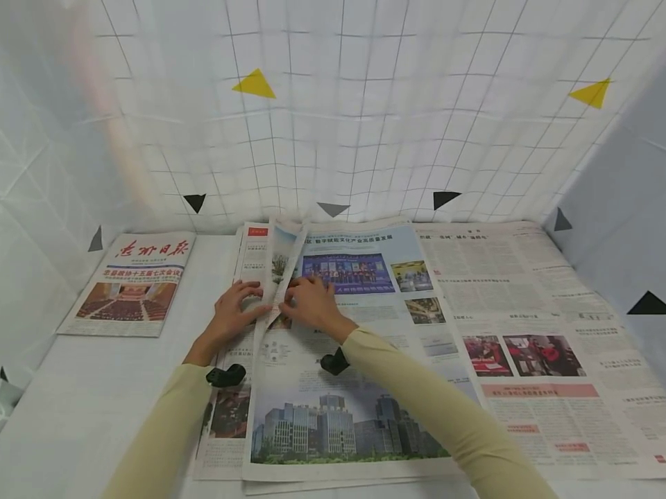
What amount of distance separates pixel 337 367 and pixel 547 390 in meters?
0.34

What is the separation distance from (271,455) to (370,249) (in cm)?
46.8

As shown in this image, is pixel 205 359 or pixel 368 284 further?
pixel 368 284

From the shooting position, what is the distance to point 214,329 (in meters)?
0.51

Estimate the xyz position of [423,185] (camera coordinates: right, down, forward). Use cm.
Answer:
(20.3, -16.0, 75.9)

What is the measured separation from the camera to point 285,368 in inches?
20.99

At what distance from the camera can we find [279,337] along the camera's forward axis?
1.884ft

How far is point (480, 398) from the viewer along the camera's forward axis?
504 mm

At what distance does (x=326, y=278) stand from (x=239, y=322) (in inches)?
8.29

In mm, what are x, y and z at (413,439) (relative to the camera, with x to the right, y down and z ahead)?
(113, 296, 470)

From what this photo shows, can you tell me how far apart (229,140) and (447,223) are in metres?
0.55

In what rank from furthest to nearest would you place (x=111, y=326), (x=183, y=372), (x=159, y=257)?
(x=159, y=257)
(x=111, y=326)
(x=183, y=372)

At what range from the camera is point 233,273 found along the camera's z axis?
0.68 m

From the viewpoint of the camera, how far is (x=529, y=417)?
0.51 m

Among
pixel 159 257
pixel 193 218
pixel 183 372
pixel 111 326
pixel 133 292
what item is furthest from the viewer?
pixel 193 218

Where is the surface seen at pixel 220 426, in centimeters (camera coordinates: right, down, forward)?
(-16.3, 28.4, 46.6)

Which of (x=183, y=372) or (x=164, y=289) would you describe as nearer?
(x=183, y=372)

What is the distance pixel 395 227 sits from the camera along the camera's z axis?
804 millimetres

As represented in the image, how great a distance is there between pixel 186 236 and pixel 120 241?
0.479ft

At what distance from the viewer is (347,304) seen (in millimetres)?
628

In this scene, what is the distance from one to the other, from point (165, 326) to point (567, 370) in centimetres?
69.6

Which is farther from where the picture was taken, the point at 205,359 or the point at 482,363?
the point at 482,363

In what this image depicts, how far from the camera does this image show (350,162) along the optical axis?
672mm
